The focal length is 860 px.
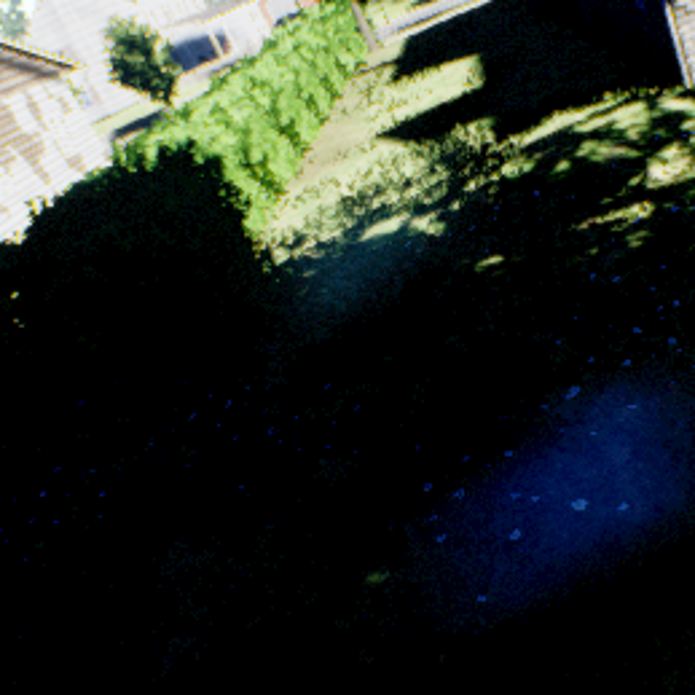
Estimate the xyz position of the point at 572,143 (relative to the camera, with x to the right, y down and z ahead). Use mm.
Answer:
(3216, -2852, 11703)

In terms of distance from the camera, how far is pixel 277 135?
2075cm

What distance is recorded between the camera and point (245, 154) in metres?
19.1

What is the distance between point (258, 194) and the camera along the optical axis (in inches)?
669

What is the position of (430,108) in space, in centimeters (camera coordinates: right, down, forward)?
(215, -577, 2066)

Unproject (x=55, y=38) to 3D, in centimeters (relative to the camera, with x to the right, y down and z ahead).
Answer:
(-2340, -2546, 7467)

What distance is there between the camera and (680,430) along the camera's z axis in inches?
231

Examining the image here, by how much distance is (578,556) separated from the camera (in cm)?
527

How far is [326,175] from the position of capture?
62.2 feet

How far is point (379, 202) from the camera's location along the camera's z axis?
48.0 ft

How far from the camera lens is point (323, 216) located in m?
15.4

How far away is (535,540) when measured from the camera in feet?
18.1
